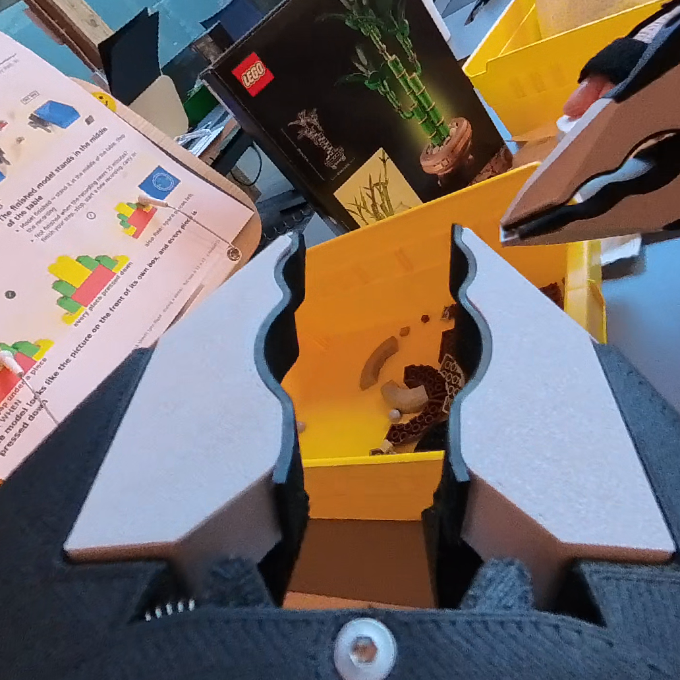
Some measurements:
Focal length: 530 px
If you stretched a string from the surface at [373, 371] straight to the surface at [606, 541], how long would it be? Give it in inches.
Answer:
15.6 in
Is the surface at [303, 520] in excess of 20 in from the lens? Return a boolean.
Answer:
False
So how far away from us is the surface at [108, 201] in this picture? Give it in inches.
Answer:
17.8 in
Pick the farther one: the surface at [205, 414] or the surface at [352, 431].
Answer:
The surface at [352, 431]
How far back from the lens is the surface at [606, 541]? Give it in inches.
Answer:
2.5 in
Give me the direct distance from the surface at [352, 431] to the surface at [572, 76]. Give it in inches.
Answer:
15.1 in
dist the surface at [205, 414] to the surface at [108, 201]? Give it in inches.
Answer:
16.8 in
